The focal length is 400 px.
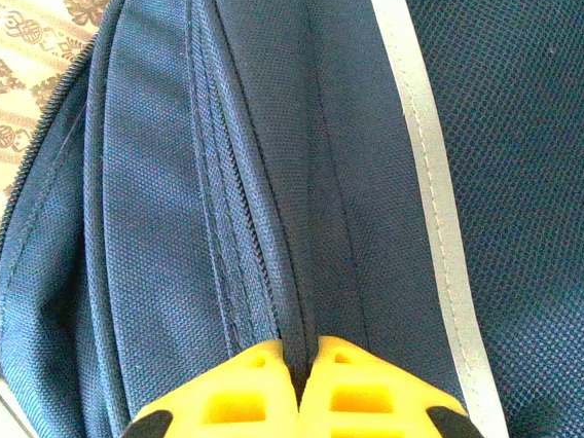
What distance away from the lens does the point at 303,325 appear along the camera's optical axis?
0.263 feet

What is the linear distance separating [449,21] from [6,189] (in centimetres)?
60.6

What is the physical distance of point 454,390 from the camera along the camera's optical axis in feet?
0.374

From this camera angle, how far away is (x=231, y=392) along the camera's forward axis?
0.072 meters

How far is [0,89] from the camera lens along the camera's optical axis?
1.651ft

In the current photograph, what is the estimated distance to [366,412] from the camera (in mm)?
73

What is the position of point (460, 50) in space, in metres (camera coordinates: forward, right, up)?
(0.121, 0.052, 0.052)

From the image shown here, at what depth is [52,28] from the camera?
20.83 inches

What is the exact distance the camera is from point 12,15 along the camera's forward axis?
0.490 metres

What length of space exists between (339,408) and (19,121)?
0.614 metres

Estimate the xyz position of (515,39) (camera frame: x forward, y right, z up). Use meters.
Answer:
(0.196, 0.112, 0.090)

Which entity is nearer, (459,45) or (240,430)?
(240,430)

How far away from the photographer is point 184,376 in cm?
10.3

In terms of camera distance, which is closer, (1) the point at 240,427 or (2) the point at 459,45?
(1) the point at 240,427

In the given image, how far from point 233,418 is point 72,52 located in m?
0.631

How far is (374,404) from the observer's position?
72 mm

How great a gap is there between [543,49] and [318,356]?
20.6 cm

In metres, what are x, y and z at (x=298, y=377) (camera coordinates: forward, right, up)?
(0.076, 0.001, -0.030)

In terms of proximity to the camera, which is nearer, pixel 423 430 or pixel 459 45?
pixel 423 430

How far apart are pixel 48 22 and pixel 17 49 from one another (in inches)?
2.20
